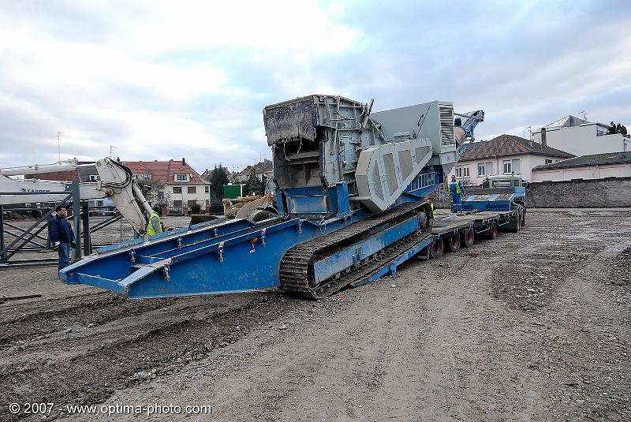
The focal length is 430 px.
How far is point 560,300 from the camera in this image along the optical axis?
639 cm

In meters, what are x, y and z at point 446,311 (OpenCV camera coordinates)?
(1.83, 1.41, 6.01)

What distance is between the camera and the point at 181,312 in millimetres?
6062

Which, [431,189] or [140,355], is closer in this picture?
[140,355]

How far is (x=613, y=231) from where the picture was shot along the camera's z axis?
1489 centimetres

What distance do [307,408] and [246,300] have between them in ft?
10.8

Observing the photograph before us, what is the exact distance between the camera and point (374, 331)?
5289 mm

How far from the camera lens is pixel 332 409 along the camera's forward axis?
347cm

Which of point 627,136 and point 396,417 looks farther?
point 627,136

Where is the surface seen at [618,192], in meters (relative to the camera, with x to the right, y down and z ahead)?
(19.55, -1.17, 27.80)

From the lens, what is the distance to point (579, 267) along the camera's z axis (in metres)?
8.80

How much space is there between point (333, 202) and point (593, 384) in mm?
4806

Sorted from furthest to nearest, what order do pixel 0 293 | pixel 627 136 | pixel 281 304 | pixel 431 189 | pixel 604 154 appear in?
pixel 627 136
pixel 604 154
pixel 431 189
pixel 0 293
pixel 281 304

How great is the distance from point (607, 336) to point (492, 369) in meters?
1.77

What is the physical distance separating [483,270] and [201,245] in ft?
18.8

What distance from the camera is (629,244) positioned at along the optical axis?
38.3 feet

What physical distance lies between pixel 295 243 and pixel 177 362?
288 centimetres

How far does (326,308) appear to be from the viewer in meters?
6.21

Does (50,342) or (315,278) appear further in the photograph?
(315,278)

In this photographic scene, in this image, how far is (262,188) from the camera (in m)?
43.3

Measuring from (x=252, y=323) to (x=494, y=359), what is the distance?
9.62ft

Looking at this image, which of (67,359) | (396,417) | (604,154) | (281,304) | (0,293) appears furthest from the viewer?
(604,154)

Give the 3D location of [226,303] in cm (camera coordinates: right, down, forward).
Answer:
(-135, 140, 655)
